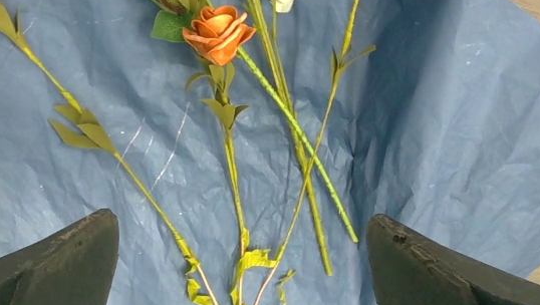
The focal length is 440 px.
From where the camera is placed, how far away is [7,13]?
27.7 centimetres

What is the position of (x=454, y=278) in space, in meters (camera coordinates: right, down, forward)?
(0.036, 0.025, 0.087)

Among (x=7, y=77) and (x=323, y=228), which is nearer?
(x=7, y=77)

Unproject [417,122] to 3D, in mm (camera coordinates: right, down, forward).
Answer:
(124, -25, 374)

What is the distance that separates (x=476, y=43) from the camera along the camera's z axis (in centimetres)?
34.3

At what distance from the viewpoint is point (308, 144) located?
405mm

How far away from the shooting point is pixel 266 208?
402 millimetres

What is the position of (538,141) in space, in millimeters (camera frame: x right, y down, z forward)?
(219, -8, 364)

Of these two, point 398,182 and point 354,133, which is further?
point 354,133

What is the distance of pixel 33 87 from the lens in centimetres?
28.8

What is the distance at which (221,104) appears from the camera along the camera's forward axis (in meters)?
0.349

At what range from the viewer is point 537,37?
33.7 cm

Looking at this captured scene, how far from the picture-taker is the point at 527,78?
0.348 m

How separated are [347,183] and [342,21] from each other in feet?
0.530

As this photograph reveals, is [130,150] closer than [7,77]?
No

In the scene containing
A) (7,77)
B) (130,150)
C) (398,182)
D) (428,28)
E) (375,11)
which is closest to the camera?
(7,77)

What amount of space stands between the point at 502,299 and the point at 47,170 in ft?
0.942

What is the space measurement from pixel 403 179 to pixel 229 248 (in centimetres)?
16.8

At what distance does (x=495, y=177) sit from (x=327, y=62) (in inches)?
7.21

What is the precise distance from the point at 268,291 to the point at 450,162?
0.199 m

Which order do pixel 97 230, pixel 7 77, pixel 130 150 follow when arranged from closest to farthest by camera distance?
pixel 97 230, pixel 7 77, pixel 130 150

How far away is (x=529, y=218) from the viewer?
1.299 ft

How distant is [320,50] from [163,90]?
0.537ft
